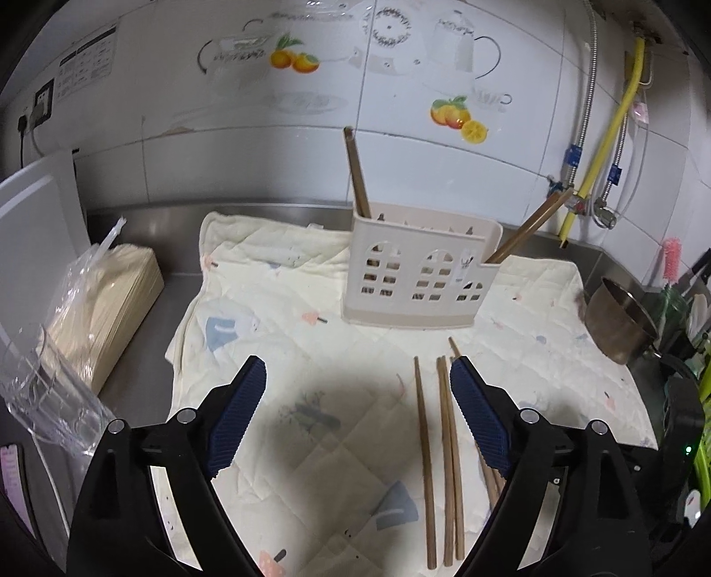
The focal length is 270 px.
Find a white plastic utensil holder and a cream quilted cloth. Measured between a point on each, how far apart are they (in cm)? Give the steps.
White plastic utensil holder: at (418, 271), depth ≈ 30.1 cm
Cream quilted cloth: at (311, 377), depth ≈ 27.4 cm
Offset in the image plane ≈ 16.2 cm
Depth offset = 30.1 − 27.4 = 2.7 cm
Straight-line distance = √(offset in the image plane² + depth offset²) = √(16.2² + 2.7²) = 16.4 cm
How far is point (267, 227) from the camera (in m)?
0.35
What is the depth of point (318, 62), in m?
0.26
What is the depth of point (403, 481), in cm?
19.3
